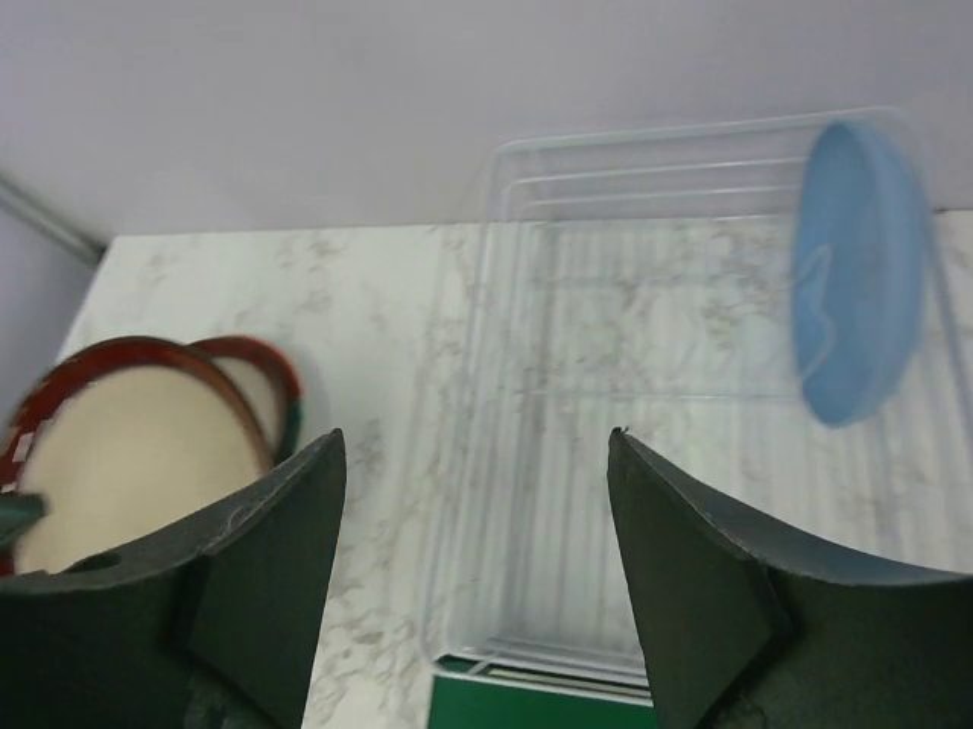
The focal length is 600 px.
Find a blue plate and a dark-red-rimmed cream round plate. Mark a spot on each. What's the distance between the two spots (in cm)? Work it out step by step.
Blue plate: at (862, 242), depth ≈ 34.4 cm
Dark-red-rimmed cream round plate: at (265, 375), depth ≈ 56.1 cm
Offset in the image plane ≈ 43.6 cm
Depth offset = 56.1 − 34.4 = 21.7 cm
Total distance = √(offset in the image plane² + depth offset²) = √(43.6² + 21.7²) = 48.7 cm
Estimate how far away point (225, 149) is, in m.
0.572
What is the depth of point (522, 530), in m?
0.477
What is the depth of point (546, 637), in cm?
44.1
